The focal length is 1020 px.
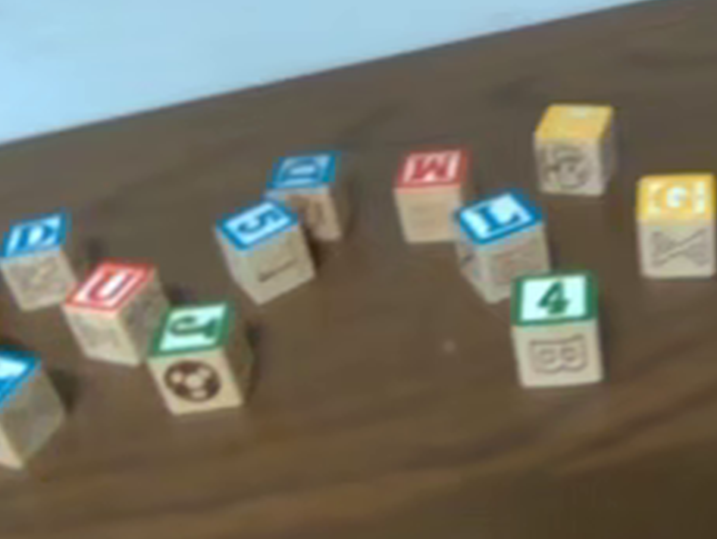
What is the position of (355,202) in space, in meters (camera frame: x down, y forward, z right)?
(-0.033, 0.502, 0.000)

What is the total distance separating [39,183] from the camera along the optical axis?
59.0 cm

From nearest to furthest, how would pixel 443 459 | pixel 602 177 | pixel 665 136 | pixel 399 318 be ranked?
pixel 443 459
pixel 399 318
pixel 602 177
pixel 665 136

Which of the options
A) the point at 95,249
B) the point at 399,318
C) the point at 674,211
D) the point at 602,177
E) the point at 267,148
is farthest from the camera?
the point at 267,148

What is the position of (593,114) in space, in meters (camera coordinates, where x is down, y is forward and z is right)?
(-0.072, 0.461, 0.109)

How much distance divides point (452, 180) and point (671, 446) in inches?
6.22

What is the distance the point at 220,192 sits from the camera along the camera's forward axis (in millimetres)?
536

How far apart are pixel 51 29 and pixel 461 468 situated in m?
0.391

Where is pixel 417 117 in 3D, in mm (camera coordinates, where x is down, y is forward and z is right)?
(-84, 556, 34)

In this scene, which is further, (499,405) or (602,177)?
(602,177)

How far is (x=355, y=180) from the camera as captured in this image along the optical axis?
1.702 feet

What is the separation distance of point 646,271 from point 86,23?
1.206 feet

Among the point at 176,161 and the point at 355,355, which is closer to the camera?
the point at 355,355

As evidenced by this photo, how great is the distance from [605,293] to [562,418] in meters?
0.071

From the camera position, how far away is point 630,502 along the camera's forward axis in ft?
1.063

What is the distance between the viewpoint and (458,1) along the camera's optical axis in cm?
60.8

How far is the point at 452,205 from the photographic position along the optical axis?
17.57 inches

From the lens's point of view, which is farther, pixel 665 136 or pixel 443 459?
pixel 665 136

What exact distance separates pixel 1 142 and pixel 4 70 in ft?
0.158

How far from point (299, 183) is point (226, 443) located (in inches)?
5.20

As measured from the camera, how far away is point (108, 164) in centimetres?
59.0

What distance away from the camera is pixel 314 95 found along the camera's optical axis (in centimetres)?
60.5

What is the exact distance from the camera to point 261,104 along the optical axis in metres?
0.607
